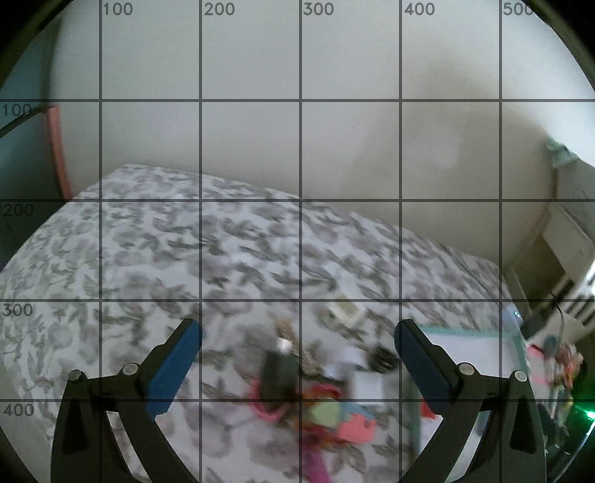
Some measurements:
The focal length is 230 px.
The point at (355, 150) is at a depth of 47 cm.
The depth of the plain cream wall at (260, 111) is 46 cm.
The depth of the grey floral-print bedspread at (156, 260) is 33 cm.
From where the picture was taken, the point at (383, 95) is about 37 cm away.
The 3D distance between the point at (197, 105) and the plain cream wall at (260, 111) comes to 19 cm.
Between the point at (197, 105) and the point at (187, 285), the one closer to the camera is the point at (187, 285).
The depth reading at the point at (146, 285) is 29 cm.
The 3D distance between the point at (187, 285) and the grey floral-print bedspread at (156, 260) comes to 8 cm.
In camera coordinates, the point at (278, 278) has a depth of 35 cm.
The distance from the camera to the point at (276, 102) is 44 cm.
